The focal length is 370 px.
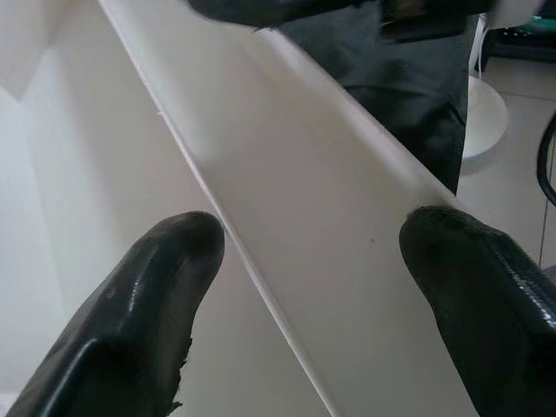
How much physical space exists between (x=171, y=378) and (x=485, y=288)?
0.202ft

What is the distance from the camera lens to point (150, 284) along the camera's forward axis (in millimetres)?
64

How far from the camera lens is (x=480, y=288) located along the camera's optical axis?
0.068m

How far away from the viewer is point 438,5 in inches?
4.71

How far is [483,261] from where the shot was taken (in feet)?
0.222

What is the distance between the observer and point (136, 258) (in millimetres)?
70

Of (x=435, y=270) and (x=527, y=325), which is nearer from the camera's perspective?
(x=527, y=325)

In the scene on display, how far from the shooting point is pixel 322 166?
147mm

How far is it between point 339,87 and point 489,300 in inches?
4.16

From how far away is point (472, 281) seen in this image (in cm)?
7.1

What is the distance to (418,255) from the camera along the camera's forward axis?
0.093 metres

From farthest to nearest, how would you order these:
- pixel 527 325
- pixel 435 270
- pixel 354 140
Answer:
pixel 354 140
pixel 435 270
pixel 527 325

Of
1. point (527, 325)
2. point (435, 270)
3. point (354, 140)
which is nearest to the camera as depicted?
point (527, 325)

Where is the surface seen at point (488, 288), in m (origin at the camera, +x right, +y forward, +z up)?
(0.038, 0.066, -0.015)

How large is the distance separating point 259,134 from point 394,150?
63 mm

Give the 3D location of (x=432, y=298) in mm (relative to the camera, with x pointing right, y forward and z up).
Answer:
(38, 88, -22)

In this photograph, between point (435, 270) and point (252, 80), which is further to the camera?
point (252, 80)

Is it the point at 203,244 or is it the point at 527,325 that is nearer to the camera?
the point at 527,325

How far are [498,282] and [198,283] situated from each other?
0.205ft

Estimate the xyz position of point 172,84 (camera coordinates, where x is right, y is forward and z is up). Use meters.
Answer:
(-0.052, 0.178, 0.061)

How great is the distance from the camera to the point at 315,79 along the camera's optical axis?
0.154 meters

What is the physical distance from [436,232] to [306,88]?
0.096 meters
